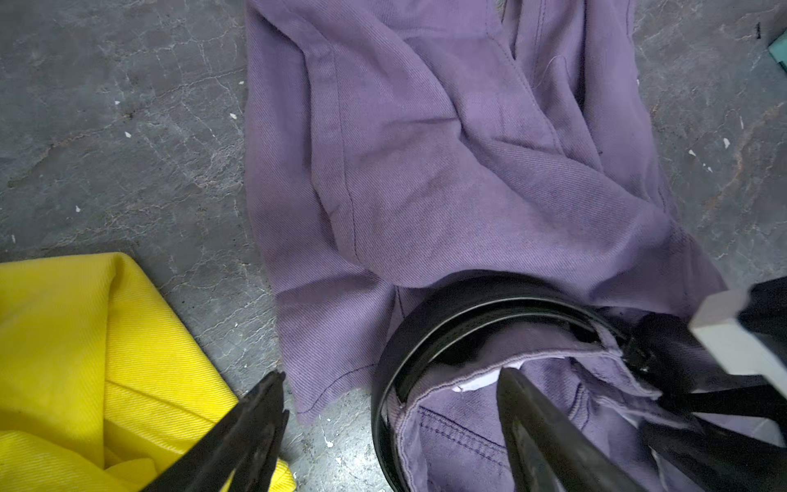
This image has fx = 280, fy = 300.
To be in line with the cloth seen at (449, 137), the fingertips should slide 3.7 cm to the right.
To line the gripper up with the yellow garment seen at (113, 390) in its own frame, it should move 17.8 cm to the left and 7.4 cm down.
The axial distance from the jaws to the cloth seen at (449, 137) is 12.5 cm.
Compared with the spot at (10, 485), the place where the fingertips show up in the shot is higher.
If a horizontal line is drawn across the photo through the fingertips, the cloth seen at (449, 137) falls above it.
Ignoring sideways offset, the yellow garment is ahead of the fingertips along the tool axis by 5.2 cm.
